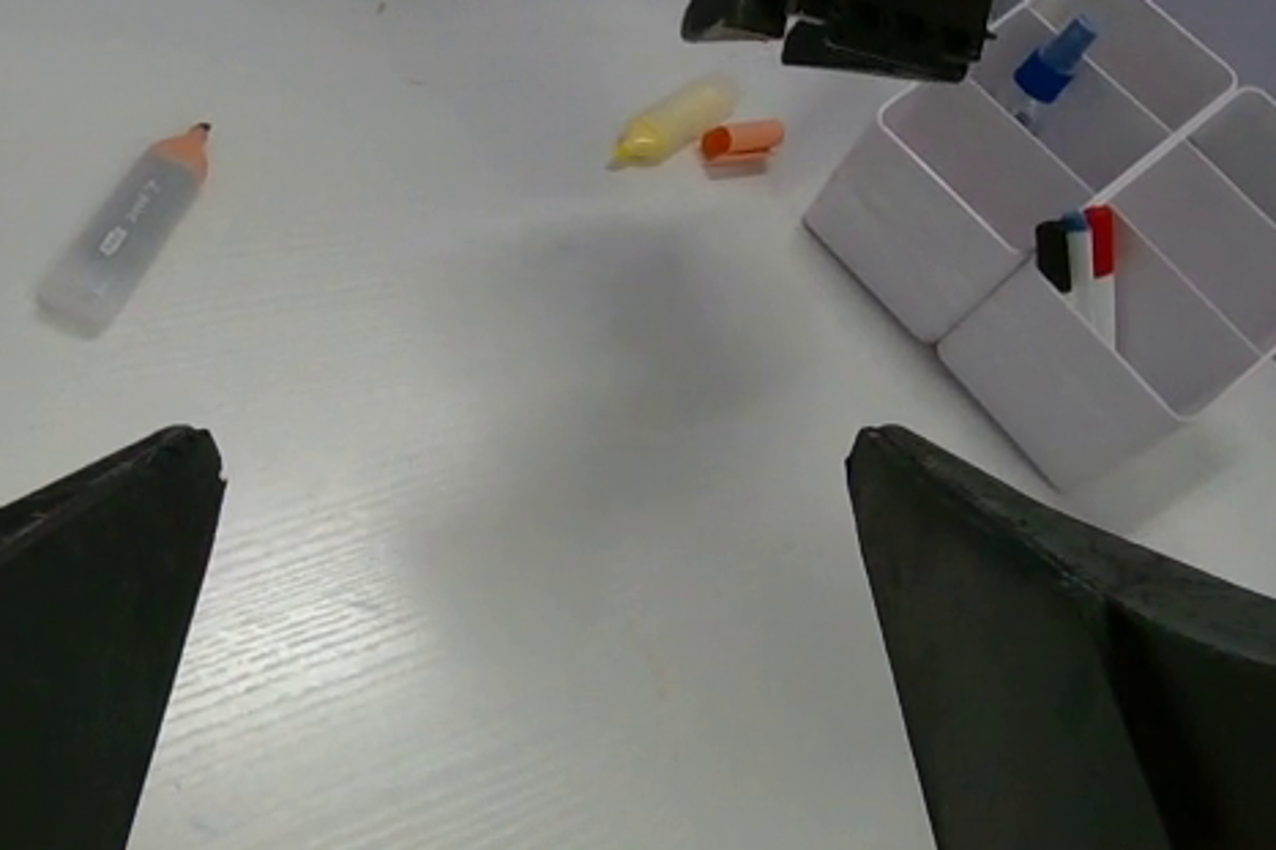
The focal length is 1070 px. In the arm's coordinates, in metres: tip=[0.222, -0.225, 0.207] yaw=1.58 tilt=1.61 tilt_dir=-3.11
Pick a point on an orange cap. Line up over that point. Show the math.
Orange cap: pixel (739, 143)
Spot straight below the gripper: (287, 837)
Error right in the image ≈ 0.155 m
Error up in the image ≈ 0.326 m
Image right, in the arm's axes = (cos(yaw), sin(yaw)) = (cos(1.58), sin(1.58)) = (-0.009, 1.000)
Image up, in the arm's axes = (-sin(yaw), cos(yaw)) = (-1.000, -0.009)
Move = error right × image right + error up × image up = 0.155 × (-0.009, 1.000) + 0.326 × (-1.000, -0.009) = (-0.327, 0.152) m
Target = tip + move = (0.222, -0.225) + (-0.327, 0.152) = (-0.105, -0.073) m
Distance to move = √((-0.327)² + 0.152²) = 0.361 m
Lined up before moving (within 0.02 m)? 0.361 ≥ 0.02, so no
